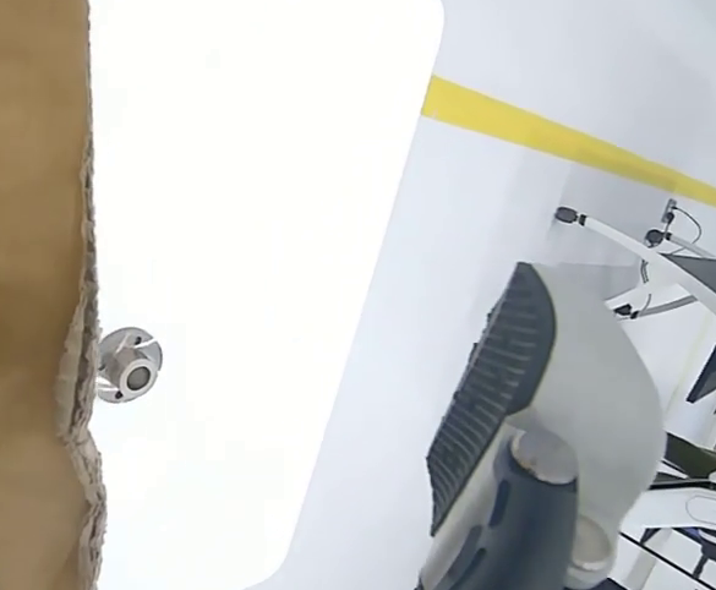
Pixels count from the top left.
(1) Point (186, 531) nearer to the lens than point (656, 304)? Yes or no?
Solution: yes
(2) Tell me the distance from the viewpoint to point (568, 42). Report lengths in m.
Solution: 1.88 metres
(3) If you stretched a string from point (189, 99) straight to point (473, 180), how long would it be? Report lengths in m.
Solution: 1.47 metres
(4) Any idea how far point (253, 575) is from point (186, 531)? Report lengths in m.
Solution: 0.13 metres
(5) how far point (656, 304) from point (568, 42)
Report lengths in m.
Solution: 1.58 metres
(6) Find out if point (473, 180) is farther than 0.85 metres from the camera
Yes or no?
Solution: yes
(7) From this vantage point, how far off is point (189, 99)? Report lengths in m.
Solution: 0.36 metres
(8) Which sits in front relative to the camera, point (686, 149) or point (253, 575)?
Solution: point (253, 575)
